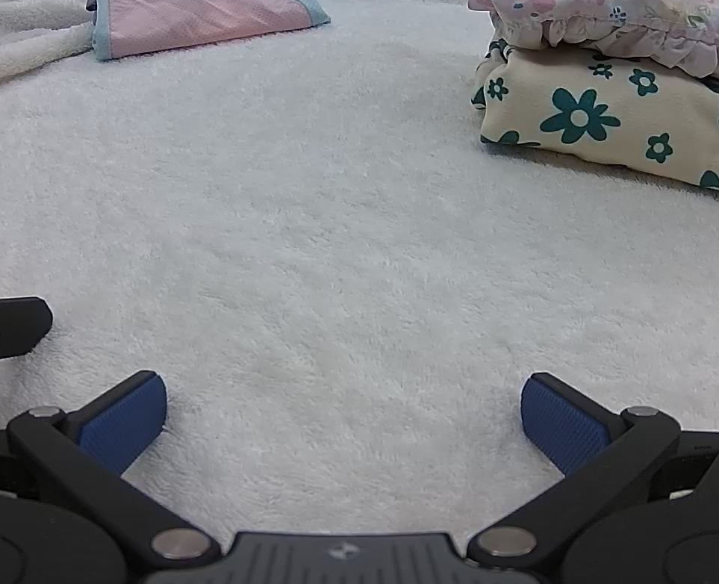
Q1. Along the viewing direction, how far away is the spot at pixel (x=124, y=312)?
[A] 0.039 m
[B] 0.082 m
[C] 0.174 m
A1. C

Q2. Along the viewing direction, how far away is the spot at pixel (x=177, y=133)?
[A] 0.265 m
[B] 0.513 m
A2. A

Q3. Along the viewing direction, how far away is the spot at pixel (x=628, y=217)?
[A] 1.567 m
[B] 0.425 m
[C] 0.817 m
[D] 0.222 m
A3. D

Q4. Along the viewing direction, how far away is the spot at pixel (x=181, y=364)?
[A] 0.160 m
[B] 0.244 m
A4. A

